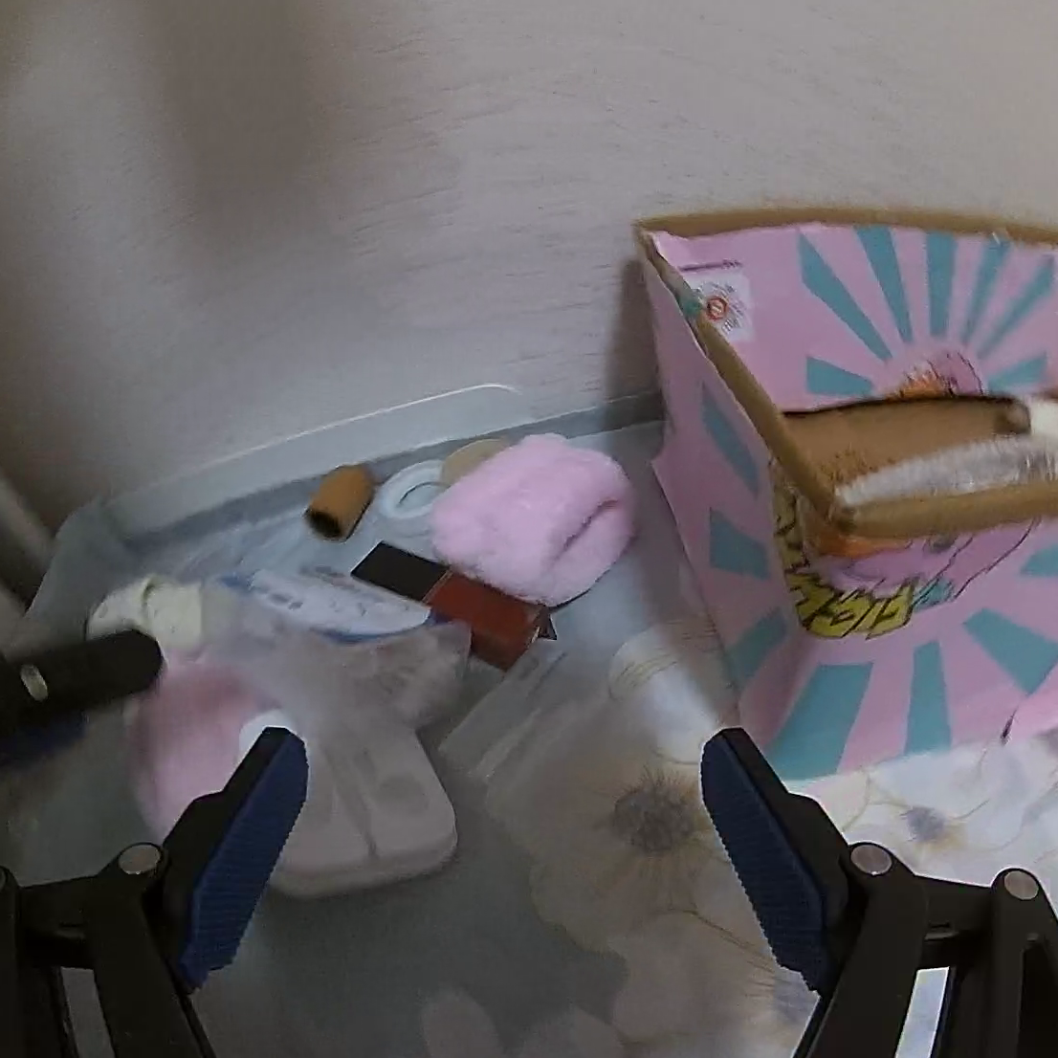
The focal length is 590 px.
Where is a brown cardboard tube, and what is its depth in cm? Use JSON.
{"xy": [342, 496], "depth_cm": 25.8}
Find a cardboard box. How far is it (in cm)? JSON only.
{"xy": [799, 289], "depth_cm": 18.6}
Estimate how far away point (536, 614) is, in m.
0.207
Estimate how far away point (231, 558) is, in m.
0.280
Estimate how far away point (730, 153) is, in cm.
16.3
